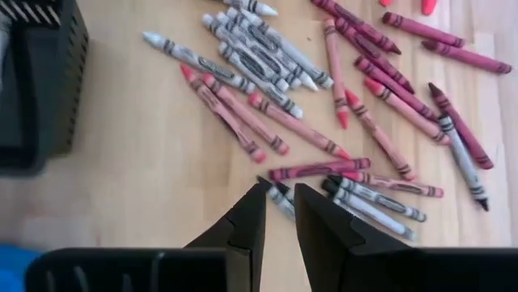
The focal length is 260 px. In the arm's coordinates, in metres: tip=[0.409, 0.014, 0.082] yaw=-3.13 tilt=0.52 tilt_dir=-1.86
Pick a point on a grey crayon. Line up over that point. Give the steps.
Grey crayon: pixel (461, 155)
Where the gripper would land: (253, 188)
Gap right in the image ≈ 0.180 m
Gap up in the image ≈ 0.028 m
Image right, in the arm's axes = (cos(yaw), sin(yaw)) = (cos(-3.13), sin(-3.13)) = (-1.000, -0.012)
Image up, in the arm's axes = (-sin(yaw), cos(yaw)) = (0.012, -1.000)
Move = gap right × image right + gap up × image up = 0.180 × (-1.000, -0.012) + 0.028 × (0.012, -1.000) = (-0.180, -0.030) m
Target = tip + move = (0.409, 0.014) + (-0.180, -0.030) = (0.229, -0.016) m
Length of the move = √((-0.180)² + (-0.030)²) = 0.182 m
Lined up before the move (within 0.02 m)? 0.182 ≥ 0.02, so no
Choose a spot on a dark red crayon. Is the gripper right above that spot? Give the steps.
Dark red crayon: pixel (364, 45)
Where the gripper would land: (253, 188)
Gap right in the image ≈ 0.092 m
Gap up in the image ≈ 0.117 m
Image right, in the arm's axes = (cos(yaw), sin(yaw)) = (cos(-3.13), sin(-3.13)) = (-1.000, -0.012)
Image up, in the arm's axes = (-sin(yaw), cos(yaw)) = (0.012, -1.000)
Move = gap right × image right + gap up × image up = 0.092 × (-1.000, -0.012) + 0.117 × (0.012, -1.000) = (-0.091, -0.118) m
Target = tip + move = (0.409, 0.014) + (-0.091, -0.118) = (0.318, -0.104) m
Length of the move = √((-0.091)² + (-0.118)²) = 0.149 m
Lined up (within 0.02 m)? 0.149 ≥ 0.02, so no
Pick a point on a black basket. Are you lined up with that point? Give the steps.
Black basket: pixel (47, 49)
Where the gripper would land: (253, 188)
Gap right in the image ≈ -0.141 m
Gap up in the image ≈ 0.092 m
Image right, in the arm's axes = (cos(yaw), sin(yaw)) = (cos(-3.13), sin(-3.13)) = (-1.000, -0.012)
Image up, in the arm's axes = (-sin(yaw), cos(yaw)) = (0.012, -1.000)
Move = gap right × image right + gap up × image up = -0.141 × (-1.000, -0.012) + 0.092 × (0.012, -1.000) = (0.142, -0.090) m
Target = tip + move = (0.409, 0.014) + (0.142, -0.090) = (0.551, -0.076) m
Length of the move = √(0.142² + (-0.090)²) = 0.168 m
Lined up (within 0.02 m)? 0.168 ≥ 0.02, so no
